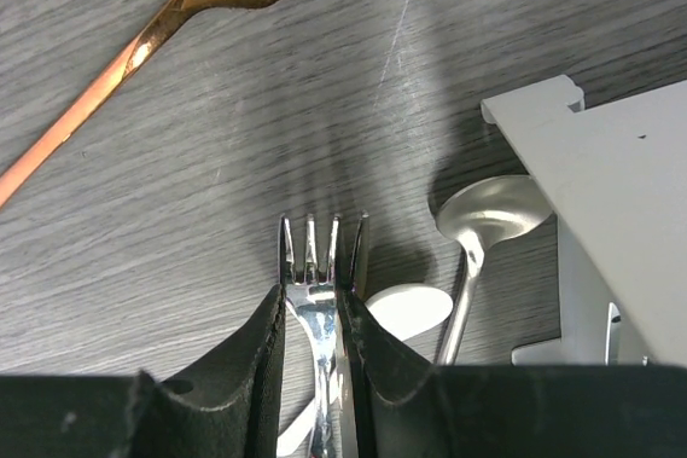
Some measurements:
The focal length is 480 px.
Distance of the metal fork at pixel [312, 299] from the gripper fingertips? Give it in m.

0.005 m away.

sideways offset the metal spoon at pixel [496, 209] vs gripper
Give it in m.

From here, 0.047 m right.

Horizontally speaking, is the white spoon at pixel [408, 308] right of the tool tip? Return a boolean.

true

